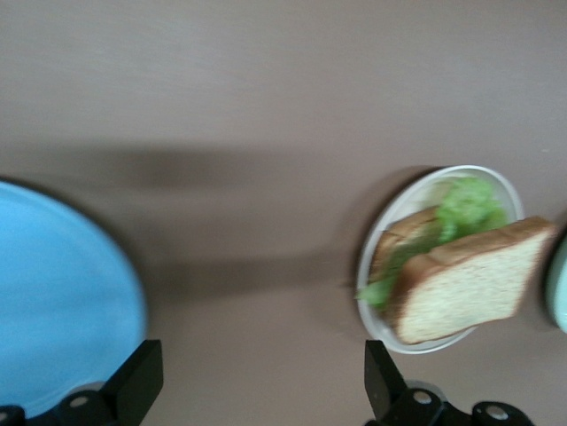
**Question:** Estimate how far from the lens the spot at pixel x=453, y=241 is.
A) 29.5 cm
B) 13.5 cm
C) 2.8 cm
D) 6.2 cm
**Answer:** A)

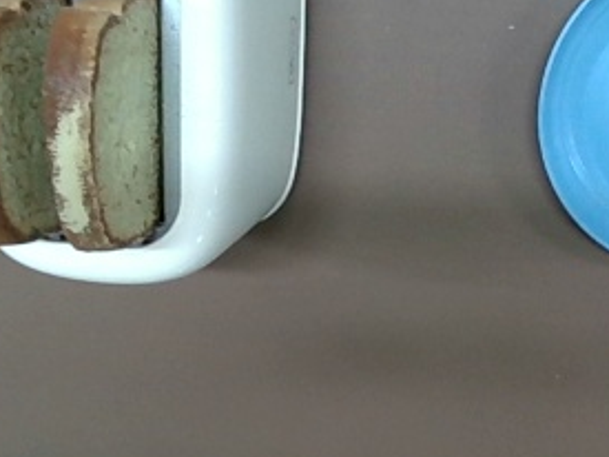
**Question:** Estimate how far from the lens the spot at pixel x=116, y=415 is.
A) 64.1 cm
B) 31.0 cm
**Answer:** A)

